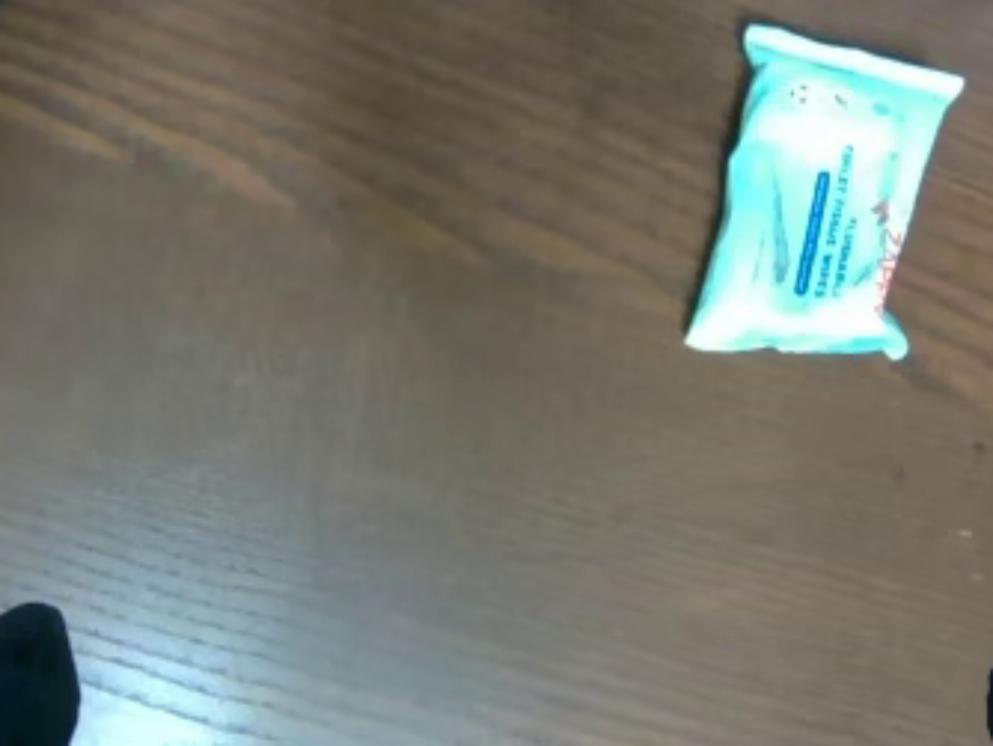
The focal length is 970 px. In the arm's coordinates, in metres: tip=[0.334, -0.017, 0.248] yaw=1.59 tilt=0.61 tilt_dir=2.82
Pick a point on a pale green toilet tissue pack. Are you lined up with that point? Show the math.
Pale green toilet tissue pack: at (848, 108)
Going straight down, the gripper lands at: (355, 495)
Error right in the picture: about 0.178 m
Error up in the picture: about 0.147 m
Picture right, in the arm's axes = (cos(yaw), sin(yaw)) = (cos(1.59), sin(1.59)) = (-0.019, 1.000)
Picture up, in the arm's axes = (-sin(yaw), cos(yaw)) = (-1.000, -0.019)
Move = error right * picture right + error up * picture up = 0.178 * (-0.019, 1.000) + 0.147 * (-1.000, -0.019) = (-0.150, 0.175) m
Target = tip + move = (0.334, -0.017) + (-0.150, 0.175) = (0.184, 0.158) m
Distance to move = sqrt((-0.150)^2 + 0.175^2) = 0.230 m
Lined up (within 0.02 m)? 0.230 >= 0.02, so no
